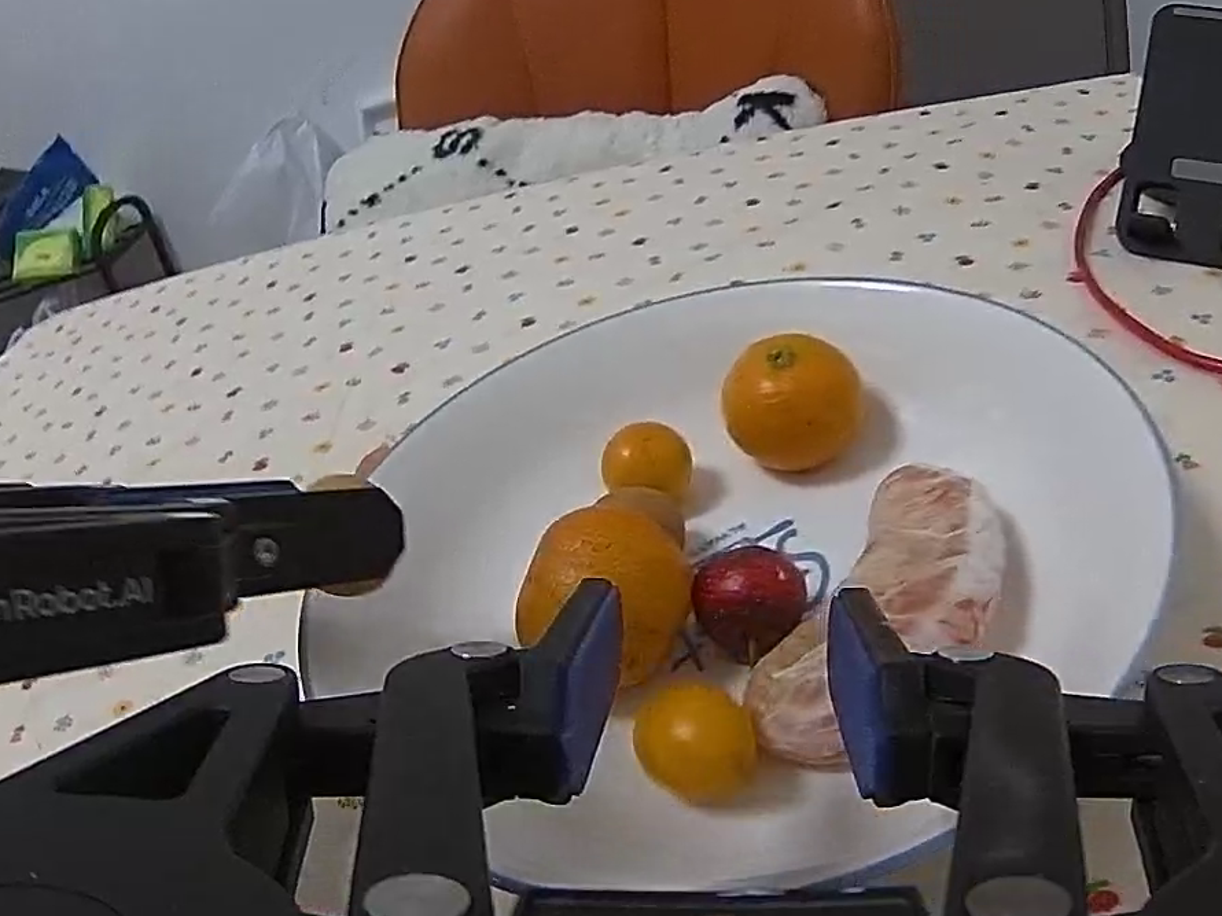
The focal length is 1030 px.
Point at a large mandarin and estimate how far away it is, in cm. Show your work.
Position in the image: (791, 401)
Edge pixels: (720, 404), (867, 404)
Size in the image = 867 - 720 = 147 px
Real size ≈ 4.0 cm
Depth = focal length * real size / size in the image = 1030 * 4.0 / 147 = 28.0 cm
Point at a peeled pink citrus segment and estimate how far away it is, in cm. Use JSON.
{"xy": [935, 554], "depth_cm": 22.2}
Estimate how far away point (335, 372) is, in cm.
41.6
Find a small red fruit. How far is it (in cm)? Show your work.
Position in the image: (750, 598)
Edge pixels: (704, 639), (789, 555)
Size in the image = sqrt((789 - 704)^2 + (639 - 555)^2) = 120 px
Real size ≈ 2.7 cm
Depth = focal length * real size / size in the image = 1030 * 2.7 / 120 = 23.2 cm
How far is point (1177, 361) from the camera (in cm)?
30.3
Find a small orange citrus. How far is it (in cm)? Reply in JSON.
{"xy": [694, 739], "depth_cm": 19.1}
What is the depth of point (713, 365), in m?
0.311
